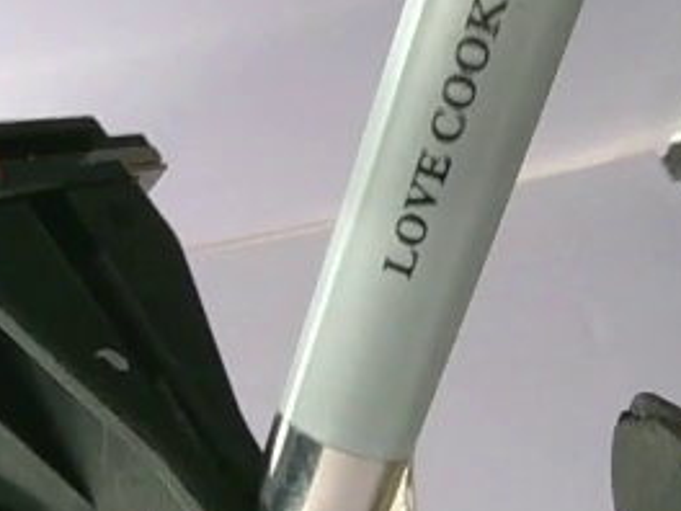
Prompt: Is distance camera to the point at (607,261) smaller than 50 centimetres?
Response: No.

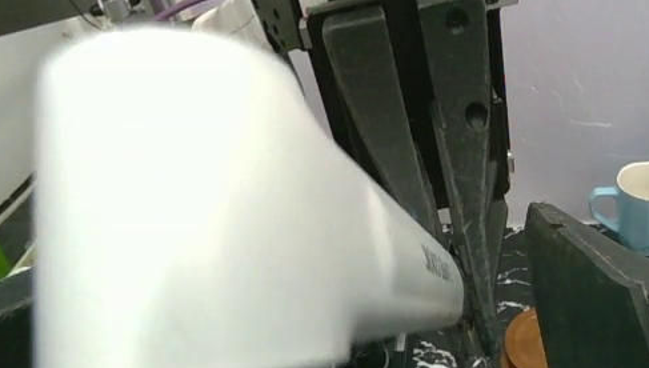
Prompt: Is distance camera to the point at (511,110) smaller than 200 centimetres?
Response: Yes.

